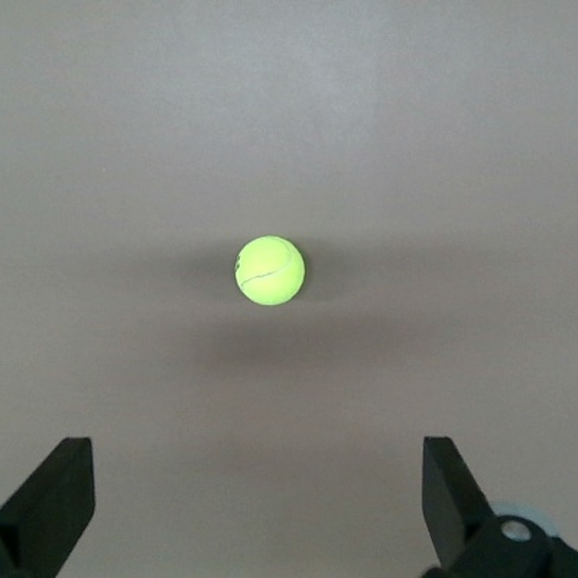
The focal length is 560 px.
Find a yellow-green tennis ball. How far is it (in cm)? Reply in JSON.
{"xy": [269, 263], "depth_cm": 49.9}
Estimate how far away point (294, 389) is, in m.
0.578
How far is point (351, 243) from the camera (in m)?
0.553
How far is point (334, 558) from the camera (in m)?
0.608
